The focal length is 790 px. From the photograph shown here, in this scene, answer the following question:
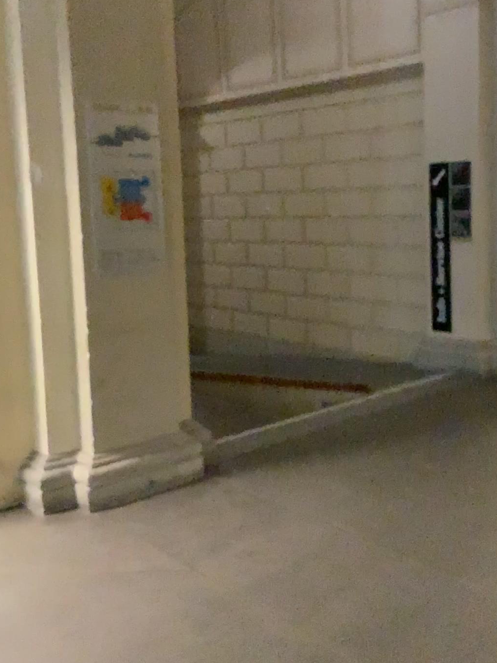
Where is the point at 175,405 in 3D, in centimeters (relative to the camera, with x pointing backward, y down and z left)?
(-450, 41, 41)

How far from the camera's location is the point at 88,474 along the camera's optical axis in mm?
4151

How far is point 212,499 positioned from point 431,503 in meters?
1.11

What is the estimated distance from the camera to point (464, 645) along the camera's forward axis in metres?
2.73

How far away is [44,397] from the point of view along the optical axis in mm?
4248

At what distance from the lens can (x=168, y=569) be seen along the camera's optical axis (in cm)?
341

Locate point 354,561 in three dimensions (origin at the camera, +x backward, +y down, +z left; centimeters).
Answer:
(-337, 97, -45)

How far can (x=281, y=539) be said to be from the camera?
143 inches

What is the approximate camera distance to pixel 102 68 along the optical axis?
3995 millimetres

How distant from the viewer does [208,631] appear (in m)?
2.92

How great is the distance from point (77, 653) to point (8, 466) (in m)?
1.58

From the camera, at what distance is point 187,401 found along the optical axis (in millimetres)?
4624

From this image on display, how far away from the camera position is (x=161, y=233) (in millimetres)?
4233

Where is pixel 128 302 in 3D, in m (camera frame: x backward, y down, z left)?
(-4.21, -0.16, 0.63)
